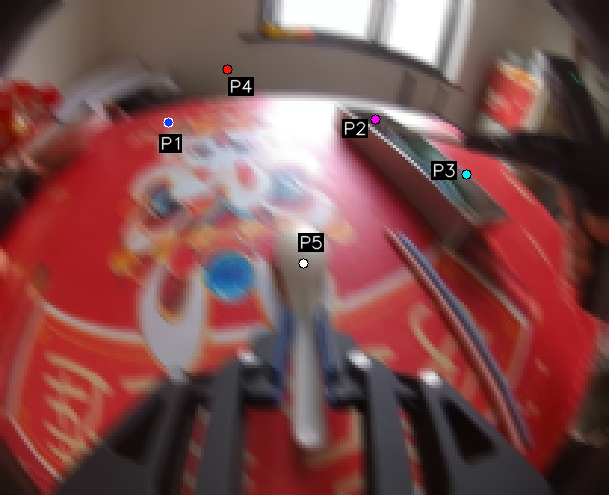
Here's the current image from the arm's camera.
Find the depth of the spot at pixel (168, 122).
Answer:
The depth of the spot at pixel (168, 122) is 33.6 cm.
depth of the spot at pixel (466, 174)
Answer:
The spot at pixel (466, 174) appears at a camera distance of 21.9 cm.
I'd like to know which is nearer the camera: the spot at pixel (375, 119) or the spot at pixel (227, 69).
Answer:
From the camera's viewpoint, the closer of the spot at pixel (375, 119) and the spot at pixel (227, 69) is the spot at pixel (375, 119).
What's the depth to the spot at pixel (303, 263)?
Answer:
From the lens, the spot at pixel (303, 263) is about 13.6 cm away.
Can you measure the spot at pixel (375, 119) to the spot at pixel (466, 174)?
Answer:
As the crow flies, the spot at pixel (375, 119) to the spot at pixel (466, 174) is 19.9 cm.
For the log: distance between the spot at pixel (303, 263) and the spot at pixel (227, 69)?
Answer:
The distance separating the spot at pixel (303, 263) and the spot at pixel (227, 69) is roughly 123.0 cm.
